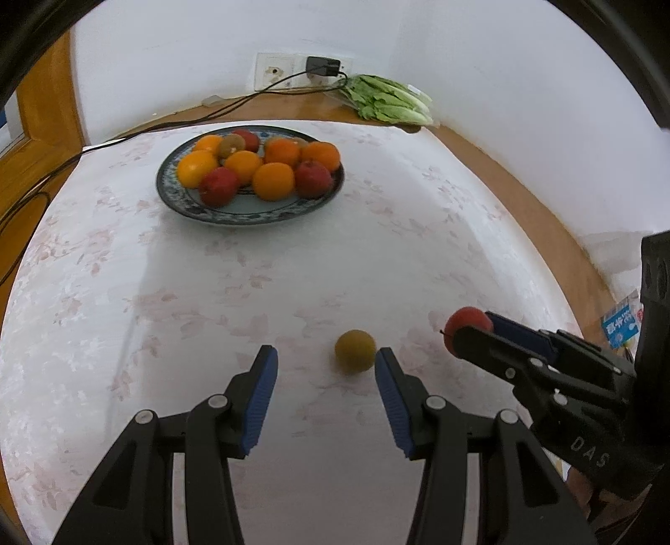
which farther the small yellow-green fruit located at column 355, row 351 or the blue-patterned plate located at column 197, row 208: The blue-patterned plate.
depth of the apple located at column 465, row 316: 5.0 inches.
viewer distance to pixel column 234, row 169: 7.2 inches.
est. distance the black charger located at column 323, row 66 to pixel column 473, row 400: 21.9 inches.
the black charger located at column 323, row 66 camera range: 14.1 inches.
pixel column 385, row 193 depth value: 9.8 inches.
pixel column 523, row 194 z-depth: 15.9 inches.
sensor-to-pixel column 320, row 281 distance: 6.8 inches.
